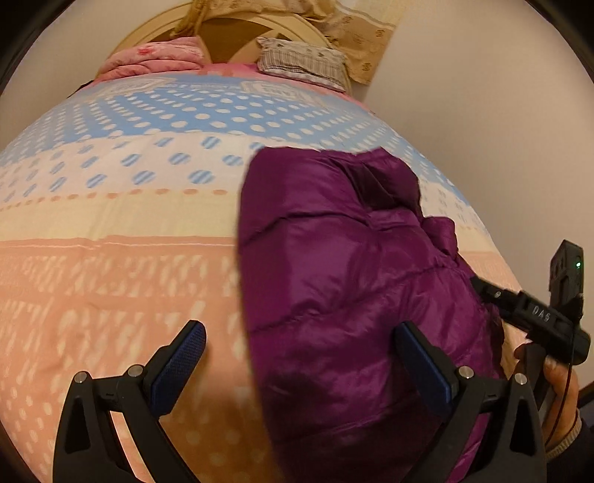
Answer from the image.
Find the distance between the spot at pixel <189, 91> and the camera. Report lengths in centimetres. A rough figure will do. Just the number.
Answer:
48
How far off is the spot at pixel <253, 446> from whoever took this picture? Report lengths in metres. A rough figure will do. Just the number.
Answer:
0.10
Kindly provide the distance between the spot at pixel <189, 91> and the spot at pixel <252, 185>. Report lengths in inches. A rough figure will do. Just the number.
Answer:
24
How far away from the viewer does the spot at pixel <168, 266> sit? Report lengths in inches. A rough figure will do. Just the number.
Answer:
6
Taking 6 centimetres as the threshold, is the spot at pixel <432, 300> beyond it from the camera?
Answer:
yes
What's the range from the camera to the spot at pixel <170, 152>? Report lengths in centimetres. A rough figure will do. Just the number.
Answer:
25
